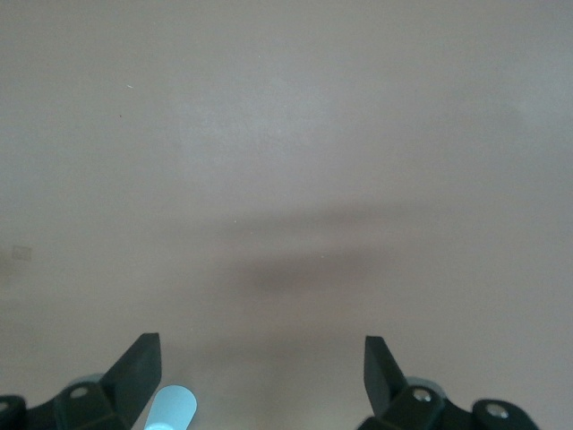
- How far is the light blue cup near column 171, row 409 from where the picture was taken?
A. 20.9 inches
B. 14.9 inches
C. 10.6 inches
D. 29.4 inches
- A
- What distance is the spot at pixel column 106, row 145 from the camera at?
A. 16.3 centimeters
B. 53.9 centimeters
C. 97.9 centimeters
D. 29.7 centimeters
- B
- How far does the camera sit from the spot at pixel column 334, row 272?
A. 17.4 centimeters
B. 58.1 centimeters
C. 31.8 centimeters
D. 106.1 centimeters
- B
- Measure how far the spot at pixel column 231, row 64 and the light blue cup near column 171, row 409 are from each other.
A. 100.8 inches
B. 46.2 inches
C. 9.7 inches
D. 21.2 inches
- D
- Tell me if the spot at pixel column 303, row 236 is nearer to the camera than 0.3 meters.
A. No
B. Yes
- A
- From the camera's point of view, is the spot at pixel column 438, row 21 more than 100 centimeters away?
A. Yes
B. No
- B
